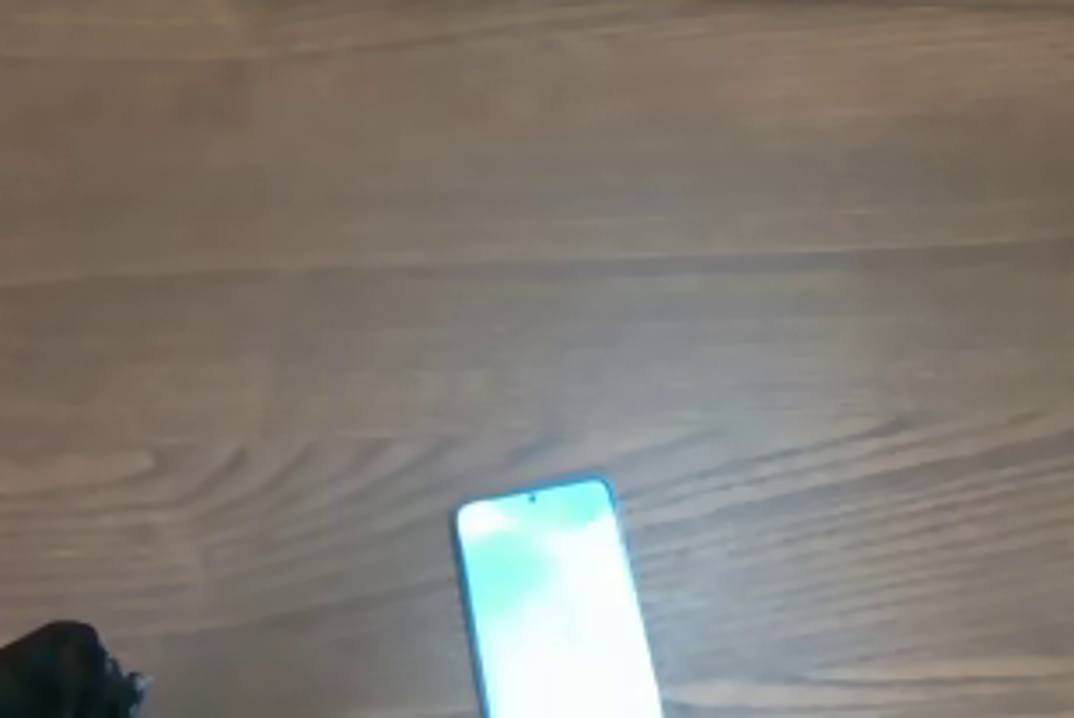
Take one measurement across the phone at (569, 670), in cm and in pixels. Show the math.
Actual span ≈ 7.6 cm
Endpoints: (481, 688), (649, 654)
Span in the image = √((649 − 481)² + (688 − 654)²) = 171 px
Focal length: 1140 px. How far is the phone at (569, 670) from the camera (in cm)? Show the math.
Depth = focal length × actual span ÷ span in the image = 1140 × 7.6 ÷ 171 = 50.7 cm
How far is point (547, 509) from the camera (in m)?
0.53
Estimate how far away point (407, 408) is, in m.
0.55
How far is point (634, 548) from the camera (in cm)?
54.2
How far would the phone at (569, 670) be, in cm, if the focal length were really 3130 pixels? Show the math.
Depth = focal length × actual span ÷ span in the image = 3130 × 7.6 ÷ 171 = 139.1 cm
